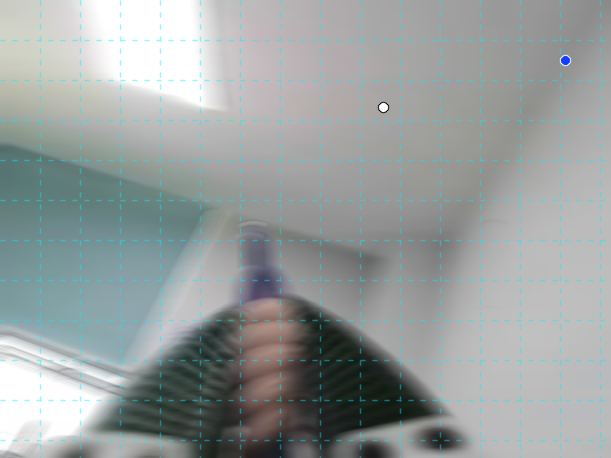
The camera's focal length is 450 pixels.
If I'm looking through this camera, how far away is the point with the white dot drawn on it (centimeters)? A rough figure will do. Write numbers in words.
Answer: One hundred fifty-two centimetres.
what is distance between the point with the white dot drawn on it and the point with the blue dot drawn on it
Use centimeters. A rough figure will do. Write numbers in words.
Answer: Fifty-three centimetres.
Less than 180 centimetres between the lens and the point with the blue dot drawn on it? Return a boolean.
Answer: True
